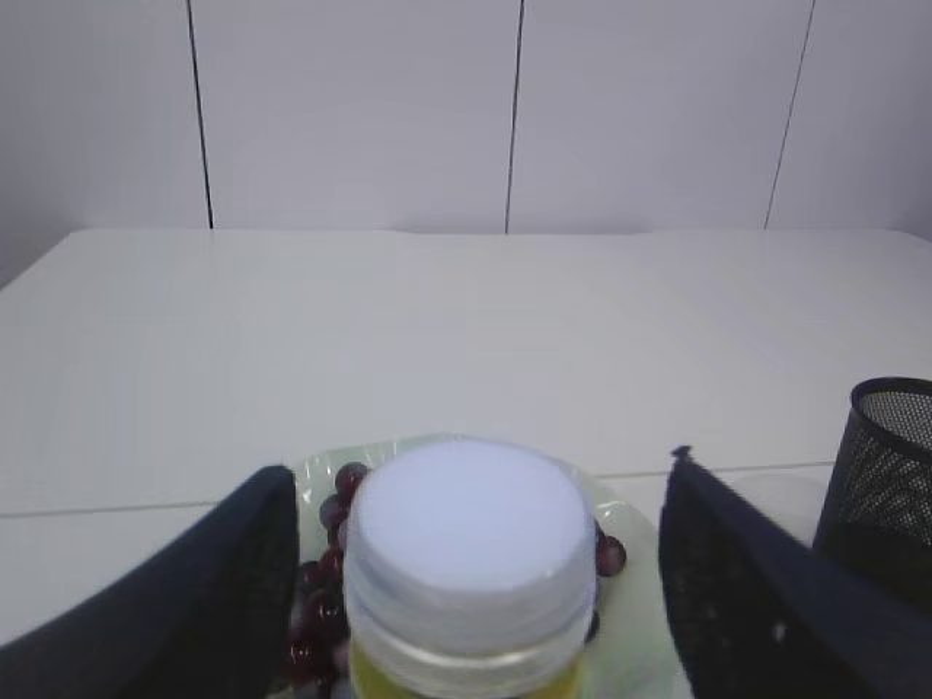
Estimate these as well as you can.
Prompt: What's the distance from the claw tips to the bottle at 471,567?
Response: That's about 0.018 metres.

